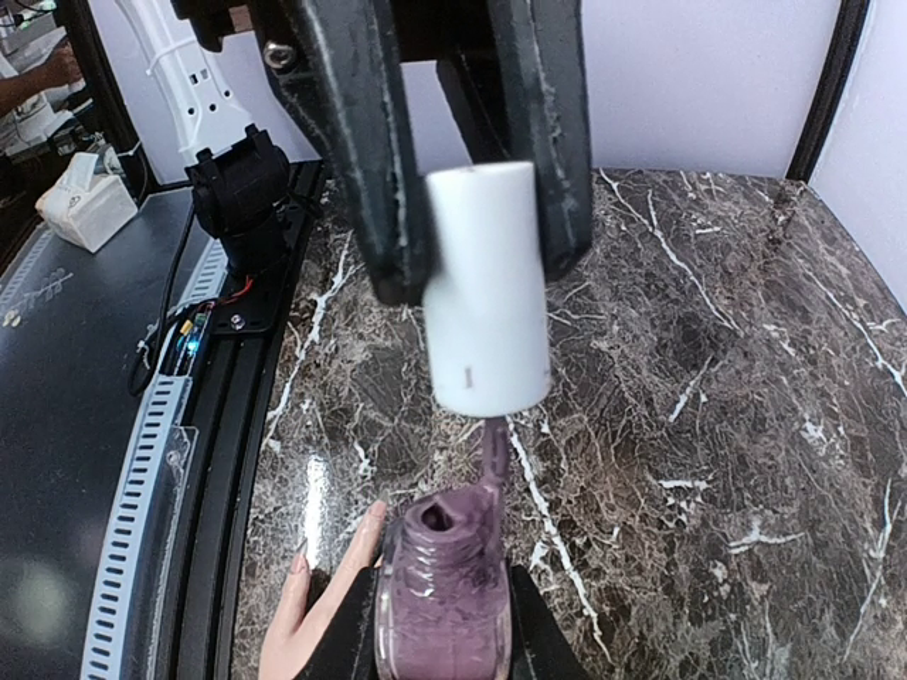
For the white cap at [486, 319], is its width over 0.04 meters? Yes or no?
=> no
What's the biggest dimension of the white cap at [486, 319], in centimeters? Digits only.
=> 3.0
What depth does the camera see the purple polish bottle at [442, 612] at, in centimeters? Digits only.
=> 6.3
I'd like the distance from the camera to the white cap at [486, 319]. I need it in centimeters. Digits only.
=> 5.7
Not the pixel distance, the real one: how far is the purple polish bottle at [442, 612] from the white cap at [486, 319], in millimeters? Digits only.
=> 43
